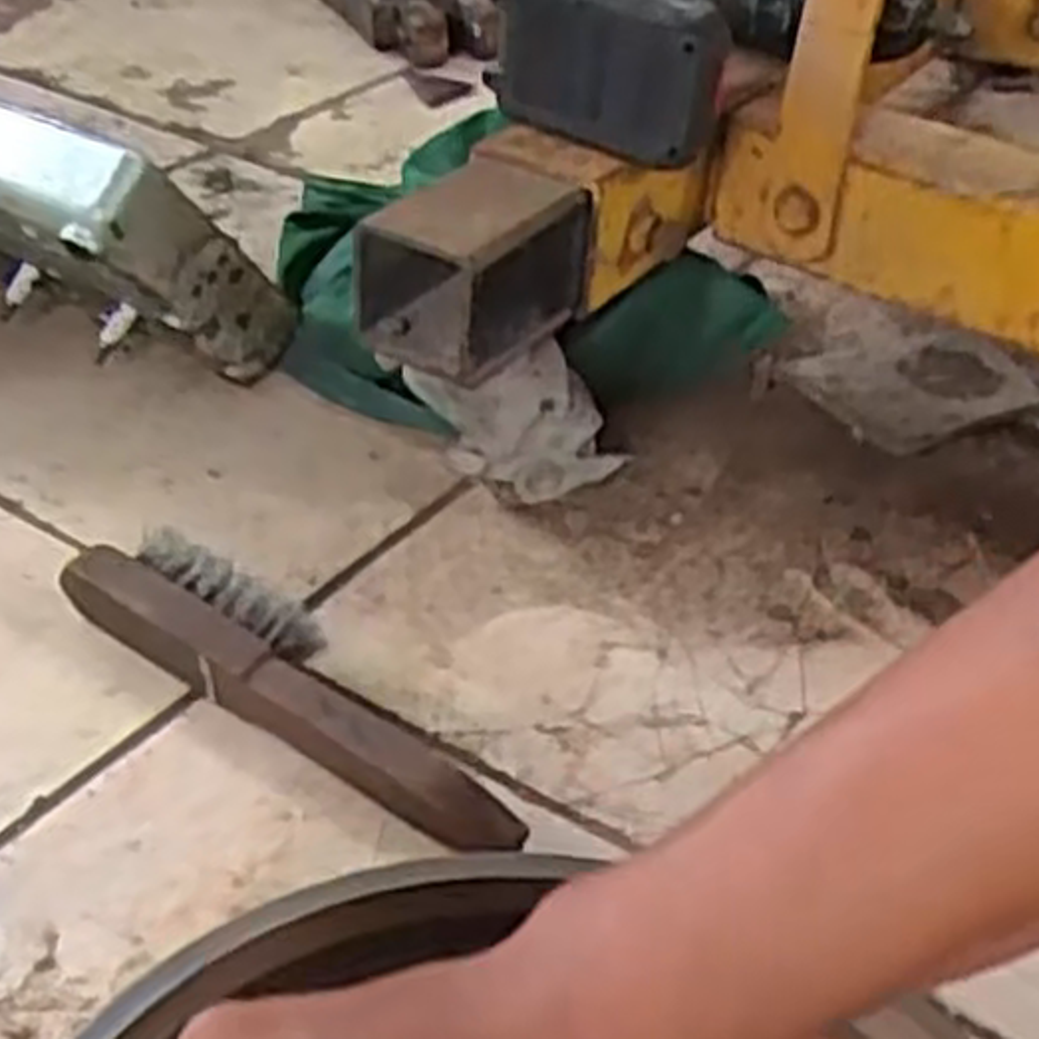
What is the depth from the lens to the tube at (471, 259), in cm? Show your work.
Opposite edges: (352, 272), (587, 272)
Real size across the view ≈ 10.8 cm
Size in the image = 587 − 352 = 235 px
Focal length ≈ 1500 px
Distance from the camera = focal length × real size ÷ size in the image = 1500 × 10.8 ÷ 235 = 68.9 cm
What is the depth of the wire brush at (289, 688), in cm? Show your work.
Opposite edges: (66, 563), (520, 848)
Real size across the view ≈ 22.1 cm
Size in the image = √((520 − 66)² + (848 − 563)²) = 536 px
Distance from the camera = focal length × real size ÷ size in the image = 1500 × 22.1 ÷ 536 = 61.8 cm
